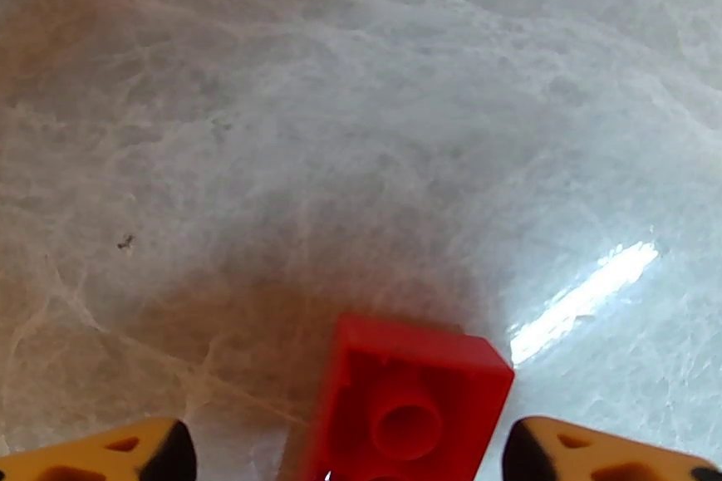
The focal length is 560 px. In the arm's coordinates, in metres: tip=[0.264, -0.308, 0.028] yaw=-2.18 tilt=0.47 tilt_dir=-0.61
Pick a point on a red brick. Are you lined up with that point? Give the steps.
Red brick: pixel (399, 448)
Spot straight below the gripper: (305, 402)
Offset right in the picture ≈ 0.016 m
Offset up in the picture ≈ -0.004 m
Picture right, in the arm's axes = (cos(yaw), sin(yaw)) = (cos(-2.18), sin(-2.18)) = (-0.572, -0.820)
Picture up, in the arm's axes = (-sin(yaw), cos(yaw)) = (0.820, -0.572)
Move = offset right · picture right + offset up · picture up = 0.016 · (-0.572, -0.820) + (-0.004) · (0.820, -0.572) = (-0.012, -0.011) m
Target = tip + move = (0.264, -0.308) + (-0.012, -0.011) = (0.252, -0.319) m
Length of the move = √((-0.012)² + (-0.011)²) = 0.016 m
Lined up (within 0.02 m)? 0.016 < 0.02, so yes
